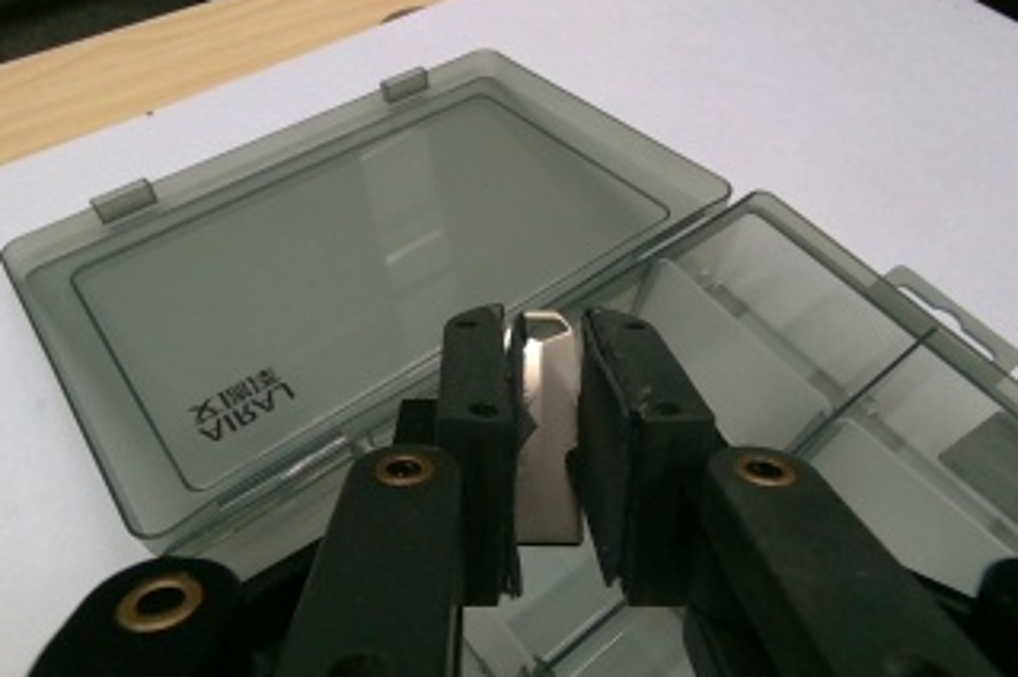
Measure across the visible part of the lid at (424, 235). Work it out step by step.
Physical size ≈ 20.2 cm
Edges: (70, 402), (639, 134)
Apparent size = √((639 − 70)² + (402 − 134)²) = 629 px
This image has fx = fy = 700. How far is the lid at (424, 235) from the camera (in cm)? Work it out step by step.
Depth = focal length × physical size / apparent size = 700 × 20.2 / 629 = 22.5 cm
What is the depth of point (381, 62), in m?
0.299
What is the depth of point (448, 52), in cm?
30.7
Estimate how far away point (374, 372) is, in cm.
20.9
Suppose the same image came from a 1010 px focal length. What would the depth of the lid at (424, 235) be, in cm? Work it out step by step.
Depth = focal length × physical size / apparent size = 1010 × 20.2 / 629 = 32.4 cm
